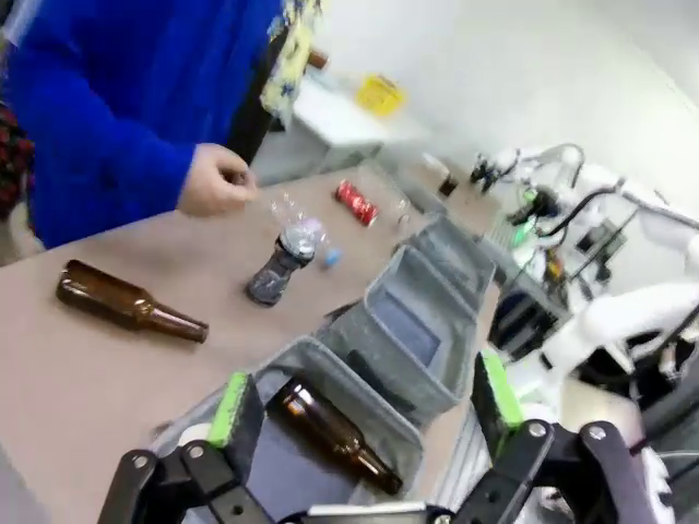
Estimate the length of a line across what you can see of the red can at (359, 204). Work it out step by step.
Physical size ≈ 12.5 cm
Endpoints: (339, 185), (375, 220)
Size in the image = sqrt((375 - 339)^2 + (220 - 185)^2) = 50 px
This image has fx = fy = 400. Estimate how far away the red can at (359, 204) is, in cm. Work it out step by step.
Depth = focal length * physical size / size in the image = 400 * 12.5 / 50 = 100.0 cm
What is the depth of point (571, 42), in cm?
246.7
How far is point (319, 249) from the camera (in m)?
0.78
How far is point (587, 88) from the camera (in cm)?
257.8
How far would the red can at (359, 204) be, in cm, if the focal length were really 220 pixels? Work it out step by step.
Depth = focal length * physical size / size in the image = 220 * 12.5 / 50 = 55.0 cm
